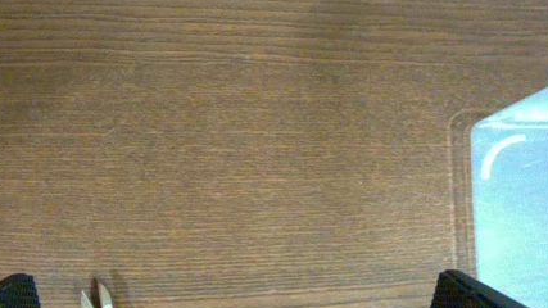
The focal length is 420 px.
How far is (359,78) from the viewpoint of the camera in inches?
10.64

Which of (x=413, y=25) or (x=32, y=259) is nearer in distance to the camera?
(x=32, y=259)

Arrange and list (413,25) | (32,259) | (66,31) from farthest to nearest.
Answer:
(413,25) → (66,31) → (32,259)

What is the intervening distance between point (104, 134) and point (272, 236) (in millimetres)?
119

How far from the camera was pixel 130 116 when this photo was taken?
24.9 cm

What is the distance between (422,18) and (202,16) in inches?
5.73

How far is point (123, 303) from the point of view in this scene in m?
0.232

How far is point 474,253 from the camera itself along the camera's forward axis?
0.856 ft

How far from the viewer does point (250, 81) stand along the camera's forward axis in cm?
26.2

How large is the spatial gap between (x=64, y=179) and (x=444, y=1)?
0.270m

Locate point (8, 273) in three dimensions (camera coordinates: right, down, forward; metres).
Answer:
(-0.153, 0.069, 0.227)

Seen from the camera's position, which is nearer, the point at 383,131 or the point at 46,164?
the point at 46,164

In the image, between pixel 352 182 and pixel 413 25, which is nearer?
pixel 352 182

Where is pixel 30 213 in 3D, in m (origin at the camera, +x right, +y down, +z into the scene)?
(-0.143, 0.035, 0.233)

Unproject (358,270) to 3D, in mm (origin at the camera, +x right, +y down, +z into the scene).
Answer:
(49, 68, 251)

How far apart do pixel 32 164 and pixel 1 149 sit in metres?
0.021

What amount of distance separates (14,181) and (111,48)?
3.93 inches

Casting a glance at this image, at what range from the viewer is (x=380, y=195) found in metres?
0.260

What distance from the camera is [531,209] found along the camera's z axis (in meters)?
0.269

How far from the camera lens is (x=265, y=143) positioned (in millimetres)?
256

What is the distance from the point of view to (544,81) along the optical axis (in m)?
0.285

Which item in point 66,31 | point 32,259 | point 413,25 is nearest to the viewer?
point 32,259

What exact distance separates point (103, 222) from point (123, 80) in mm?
88
